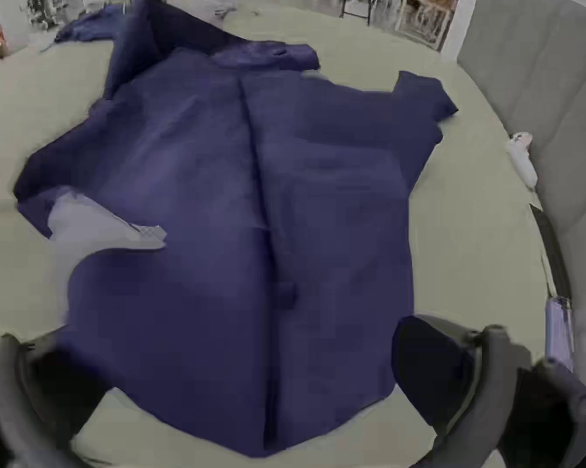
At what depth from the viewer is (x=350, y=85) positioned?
34.2 cm

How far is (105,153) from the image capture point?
187 millimetres

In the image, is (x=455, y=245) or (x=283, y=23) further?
(x=283, y=23)

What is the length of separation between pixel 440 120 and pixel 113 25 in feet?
2.63

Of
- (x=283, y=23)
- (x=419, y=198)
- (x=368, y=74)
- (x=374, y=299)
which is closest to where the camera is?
(x=374, y=299)

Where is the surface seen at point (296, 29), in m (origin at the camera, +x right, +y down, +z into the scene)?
(0.029, -0.504, 0.477)

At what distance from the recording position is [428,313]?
0.19 m

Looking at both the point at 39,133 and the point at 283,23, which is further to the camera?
the point at 283,23

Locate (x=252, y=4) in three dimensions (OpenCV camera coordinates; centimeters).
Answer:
(-10.9, -82.7, 62.6)

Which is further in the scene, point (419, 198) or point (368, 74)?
point (368, 74)

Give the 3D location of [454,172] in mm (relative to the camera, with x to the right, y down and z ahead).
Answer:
(216, -72, 280)

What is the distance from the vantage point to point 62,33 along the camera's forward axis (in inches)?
13.51

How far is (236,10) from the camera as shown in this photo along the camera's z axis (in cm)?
54.8

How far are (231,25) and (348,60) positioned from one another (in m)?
0.32

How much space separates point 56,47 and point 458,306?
1.11 meters

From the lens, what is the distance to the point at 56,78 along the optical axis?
0.902 ft

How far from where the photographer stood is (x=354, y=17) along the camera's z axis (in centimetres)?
202.9

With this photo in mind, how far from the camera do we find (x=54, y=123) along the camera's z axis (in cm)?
21.7

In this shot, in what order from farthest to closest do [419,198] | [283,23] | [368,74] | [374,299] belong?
[283,23], [368,74], [419,198], [374,299]

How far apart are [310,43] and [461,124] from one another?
348 mm

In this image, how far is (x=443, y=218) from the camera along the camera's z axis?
0.778 ft

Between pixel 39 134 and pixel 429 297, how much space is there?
1.673 ft
